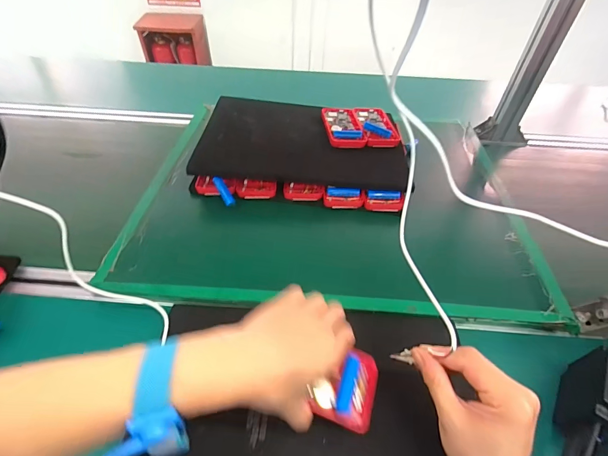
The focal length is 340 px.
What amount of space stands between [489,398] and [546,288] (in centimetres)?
27.4

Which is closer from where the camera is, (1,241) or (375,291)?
(375,291)

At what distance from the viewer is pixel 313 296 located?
33.1 centimetres

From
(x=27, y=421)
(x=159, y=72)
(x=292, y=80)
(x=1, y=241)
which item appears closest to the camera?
(x=27, y=421)

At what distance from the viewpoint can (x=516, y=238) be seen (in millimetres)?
500

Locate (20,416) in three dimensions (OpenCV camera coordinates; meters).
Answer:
(-0.152, 0.101, 0.182)

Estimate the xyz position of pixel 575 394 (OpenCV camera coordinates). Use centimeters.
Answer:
(27.4, 16.8, 34.2)

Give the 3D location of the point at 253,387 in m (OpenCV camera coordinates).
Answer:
(-0.034, 0.107, 0.228)

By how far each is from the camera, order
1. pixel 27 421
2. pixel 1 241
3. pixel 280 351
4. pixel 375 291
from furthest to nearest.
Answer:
pixel 1 241 → pixel 375 291 → pixel 280 351 → pixel 27 421

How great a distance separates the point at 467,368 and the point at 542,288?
263mm

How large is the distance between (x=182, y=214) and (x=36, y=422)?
356 millimetres

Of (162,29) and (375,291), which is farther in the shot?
(162,29)

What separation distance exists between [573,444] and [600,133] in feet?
3.066

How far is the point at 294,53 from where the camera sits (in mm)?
1761

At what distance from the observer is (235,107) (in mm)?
672

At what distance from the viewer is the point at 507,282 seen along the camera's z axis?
0.459 metres

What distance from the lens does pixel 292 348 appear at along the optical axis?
9.79 inches

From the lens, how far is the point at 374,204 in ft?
1.714

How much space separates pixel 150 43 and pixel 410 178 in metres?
2.152

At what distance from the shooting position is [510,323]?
0.413 m

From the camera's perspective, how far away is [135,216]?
510 mm

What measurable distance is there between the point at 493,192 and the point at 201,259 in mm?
500

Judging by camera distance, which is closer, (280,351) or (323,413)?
(280,351)
